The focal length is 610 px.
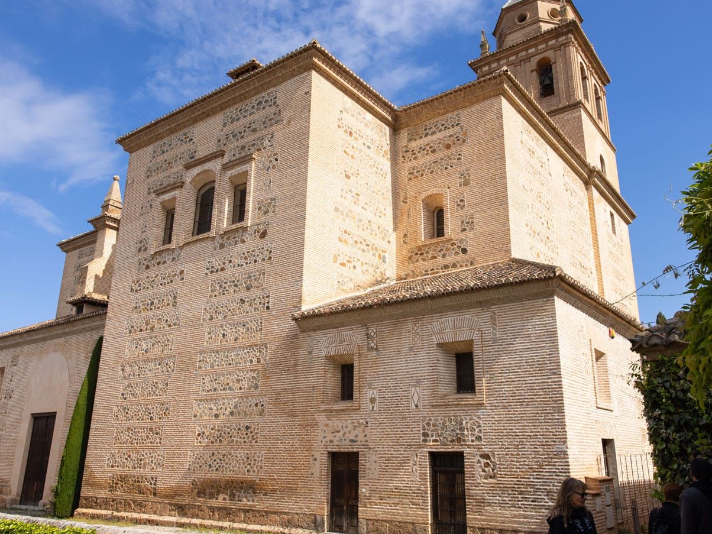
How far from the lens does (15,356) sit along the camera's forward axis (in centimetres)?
2049

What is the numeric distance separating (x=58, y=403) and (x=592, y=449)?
590 inches

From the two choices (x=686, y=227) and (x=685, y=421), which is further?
(x=685, y=421)

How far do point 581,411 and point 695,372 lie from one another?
503cm

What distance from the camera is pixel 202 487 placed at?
42.8ft

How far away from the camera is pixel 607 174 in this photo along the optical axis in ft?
70.6

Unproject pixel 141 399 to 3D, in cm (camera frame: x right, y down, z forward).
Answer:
(-525, 324, 1506)

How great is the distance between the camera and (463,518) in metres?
9.90

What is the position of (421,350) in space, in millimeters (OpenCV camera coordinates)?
(1184, 1505, 10862)

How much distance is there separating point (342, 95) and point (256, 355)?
6734mm

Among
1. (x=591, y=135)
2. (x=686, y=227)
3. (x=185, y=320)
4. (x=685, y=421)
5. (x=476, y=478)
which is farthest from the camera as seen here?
(x=591, y=135)

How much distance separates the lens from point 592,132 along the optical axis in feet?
67.6

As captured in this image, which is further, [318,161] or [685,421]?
[318,161]

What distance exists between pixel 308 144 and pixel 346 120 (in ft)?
5.29

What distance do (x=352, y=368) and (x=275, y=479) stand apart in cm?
261

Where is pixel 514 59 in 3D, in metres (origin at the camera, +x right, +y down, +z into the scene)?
(5.78, -7.59, 21.99)

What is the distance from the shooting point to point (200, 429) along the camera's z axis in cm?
1353

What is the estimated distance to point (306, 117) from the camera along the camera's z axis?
1418 centimetres

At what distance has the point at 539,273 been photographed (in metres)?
10.0

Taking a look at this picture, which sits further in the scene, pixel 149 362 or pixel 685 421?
pixel 149 362

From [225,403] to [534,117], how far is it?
10.5 metres

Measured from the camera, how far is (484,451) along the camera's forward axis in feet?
32.2

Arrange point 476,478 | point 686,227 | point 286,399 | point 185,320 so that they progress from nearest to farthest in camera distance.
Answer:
point 686,227, point 476,478, point 286,399, point 185,320
